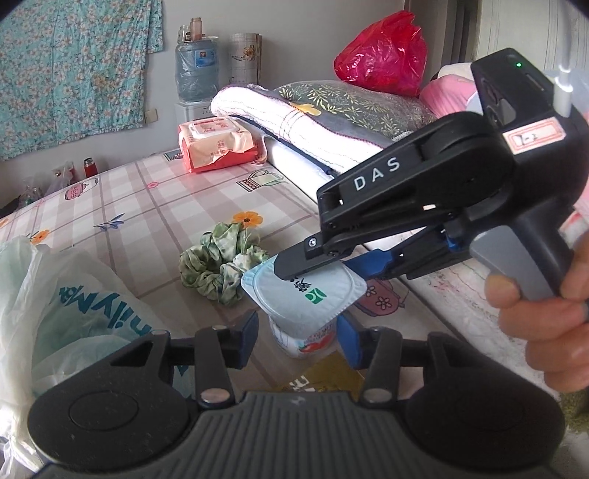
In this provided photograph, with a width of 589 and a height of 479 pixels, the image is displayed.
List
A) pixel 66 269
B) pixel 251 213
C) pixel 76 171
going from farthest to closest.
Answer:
pixel 76 171 > pixel 251 213 > pixel 66 269

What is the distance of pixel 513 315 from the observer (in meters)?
0.09

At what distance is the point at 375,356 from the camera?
80mm

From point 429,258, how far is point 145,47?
1873 mm

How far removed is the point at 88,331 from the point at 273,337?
0.451ft

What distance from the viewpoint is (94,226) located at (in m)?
0.32

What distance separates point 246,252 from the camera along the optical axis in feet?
0.80

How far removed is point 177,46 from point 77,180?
1.05 meters

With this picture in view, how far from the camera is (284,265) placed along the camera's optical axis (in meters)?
0.17

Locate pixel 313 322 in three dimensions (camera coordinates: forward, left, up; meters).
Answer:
(0.149, -0.009, -0.040)

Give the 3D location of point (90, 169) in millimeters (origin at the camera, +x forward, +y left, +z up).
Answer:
(1304, 1279, 501)

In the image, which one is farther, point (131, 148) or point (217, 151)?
point (131, 148)

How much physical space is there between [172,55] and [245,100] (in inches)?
54.85

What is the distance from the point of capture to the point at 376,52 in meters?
0.53

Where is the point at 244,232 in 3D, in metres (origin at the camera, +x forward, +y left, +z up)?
(0.253, 0.049, 0.017)

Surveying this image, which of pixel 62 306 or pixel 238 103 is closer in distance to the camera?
pixel 62 306

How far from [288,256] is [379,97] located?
0.59 meters

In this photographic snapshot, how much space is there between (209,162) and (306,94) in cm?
24.3

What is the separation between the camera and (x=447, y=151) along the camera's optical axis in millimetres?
79

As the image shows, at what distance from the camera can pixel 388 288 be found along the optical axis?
248 millimetres

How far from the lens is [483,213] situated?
3.71 inches

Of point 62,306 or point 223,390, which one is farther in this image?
point 62,306

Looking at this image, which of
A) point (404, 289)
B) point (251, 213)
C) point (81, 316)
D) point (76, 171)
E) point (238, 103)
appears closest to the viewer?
point (81, 316)
